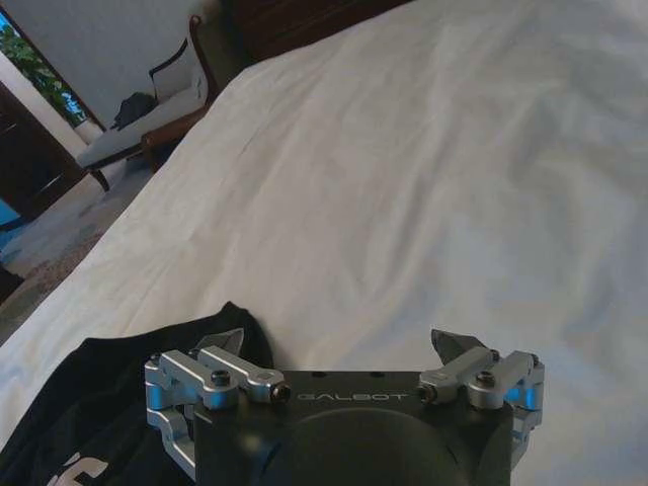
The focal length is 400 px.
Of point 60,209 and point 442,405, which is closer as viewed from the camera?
point 442,405

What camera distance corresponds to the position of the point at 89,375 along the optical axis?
0.440 meters

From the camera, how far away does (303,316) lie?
15.87 inches

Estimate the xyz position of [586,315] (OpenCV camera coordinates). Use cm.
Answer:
(18.6, 4.8, 27.4)

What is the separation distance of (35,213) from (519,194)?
16.787 ft

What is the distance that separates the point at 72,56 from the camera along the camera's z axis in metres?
3.610

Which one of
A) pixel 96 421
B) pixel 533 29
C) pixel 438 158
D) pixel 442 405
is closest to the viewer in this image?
pixel 442 405

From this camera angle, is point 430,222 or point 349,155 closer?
point 430,222

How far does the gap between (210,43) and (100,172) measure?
179.4cm

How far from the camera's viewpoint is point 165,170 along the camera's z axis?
1.024 meters

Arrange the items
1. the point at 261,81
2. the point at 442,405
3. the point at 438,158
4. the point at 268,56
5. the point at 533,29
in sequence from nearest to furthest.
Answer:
the point at 442,405
the point at 438,158
the point at 533,29
the point at 261,81
the point at 268,56

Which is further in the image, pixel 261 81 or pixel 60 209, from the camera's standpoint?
pixel 60 209

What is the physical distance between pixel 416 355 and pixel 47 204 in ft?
16.872

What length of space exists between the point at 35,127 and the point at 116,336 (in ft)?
16.334

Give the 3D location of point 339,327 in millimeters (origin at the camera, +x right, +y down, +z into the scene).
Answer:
(19, 76, 374)

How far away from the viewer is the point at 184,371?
14.6cm

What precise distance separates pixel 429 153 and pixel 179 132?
1406 millimetres

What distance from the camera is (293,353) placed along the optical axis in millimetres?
374

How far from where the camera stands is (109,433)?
360mm

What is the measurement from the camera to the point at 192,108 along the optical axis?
2925 mm

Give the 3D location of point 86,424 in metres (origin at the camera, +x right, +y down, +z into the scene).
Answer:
(-0.229, 0.175, 0.386)

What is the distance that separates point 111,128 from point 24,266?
4.712ft

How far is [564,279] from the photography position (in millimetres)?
299
